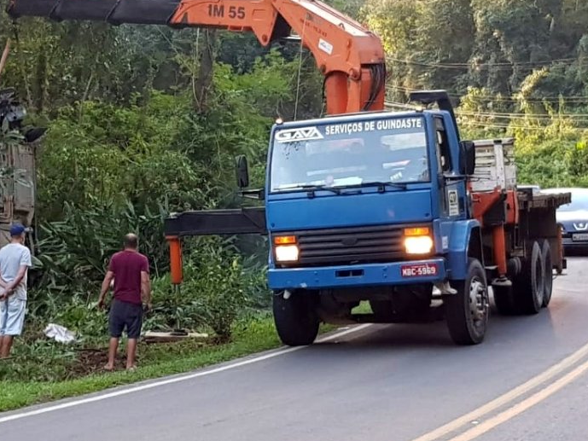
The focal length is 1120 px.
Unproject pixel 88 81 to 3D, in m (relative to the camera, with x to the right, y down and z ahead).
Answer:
(-4.79, -3.24, 25.79)

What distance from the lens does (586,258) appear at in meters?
26.5

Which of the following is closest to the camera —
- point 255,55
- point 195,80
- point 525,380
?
point 525,380

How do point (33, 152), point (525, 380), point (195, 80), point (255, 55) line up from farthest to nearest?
point (255, 55), point (195, 80), point (33, 152), point (525, 380)

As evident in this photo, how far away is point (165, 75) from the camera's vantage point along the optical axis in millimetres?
33455

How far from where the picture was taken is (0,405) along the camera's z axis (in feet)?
32.7

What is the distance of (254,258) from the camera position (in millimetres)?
20498

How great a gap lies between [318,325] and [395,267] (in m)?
2.23

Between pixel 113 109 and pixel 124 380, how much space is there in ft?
50.2

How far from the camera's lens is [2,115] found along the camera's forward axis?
51.5 feet

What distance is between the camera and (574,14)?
2655 inches

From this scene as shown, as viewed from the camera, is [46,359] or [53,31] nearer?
[46,359]

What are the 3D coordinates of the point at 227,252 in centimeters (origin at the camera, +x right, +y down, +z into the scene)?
(-118, 56, 1980)

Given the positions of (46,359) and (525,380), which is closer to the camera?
(525,380)

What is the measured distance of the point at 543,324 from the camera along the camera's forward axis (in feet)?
51.1

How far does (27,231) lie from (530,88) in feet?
181

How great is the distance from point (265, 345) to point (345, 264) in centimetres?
205

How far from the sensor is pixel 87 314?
15979 millimetres

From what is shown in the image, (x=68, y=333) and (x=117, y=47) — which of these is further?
(x=117, y=47)

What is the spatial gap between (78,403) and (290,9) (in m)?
7.64

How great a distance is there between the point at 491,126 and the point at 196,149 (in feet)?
167

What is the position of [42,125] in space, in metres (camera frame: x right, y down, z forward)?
(-5.06, -1.91, 22.22)

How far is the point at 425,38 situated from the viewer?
72.7 m
